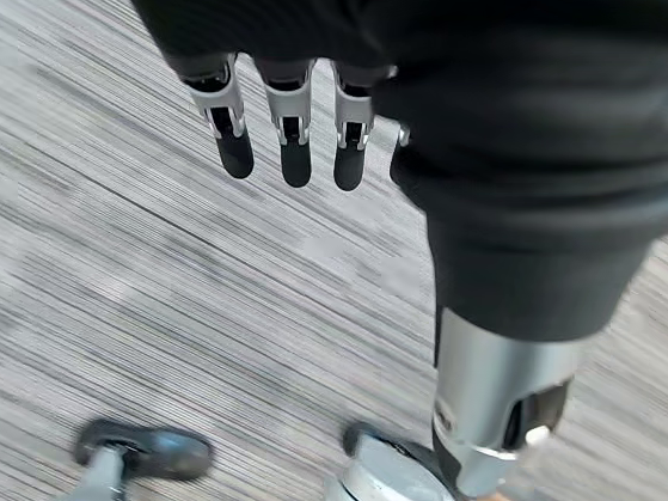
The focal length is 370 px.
For the spot at (167, 85) versus the spot at (226, 109), closer to the camera is the spot at (226, 109).
Looking at the spot at (625, 299) and the spot at (457, 312), what sits nearer the lens is the spot at (457, 312).
From the lens, the spot at (533, 391) is about 72 millimetres away.
From the viewpoint of this photo, the spot at (563, 429) is 540 millimetres away.
Along the camera's viewing axis, the spot at (472, 252) is 66 millimetres out.
The direct distance between the spot at (472, 252) and the spot at (533, 391) works out to 31 millimetres.
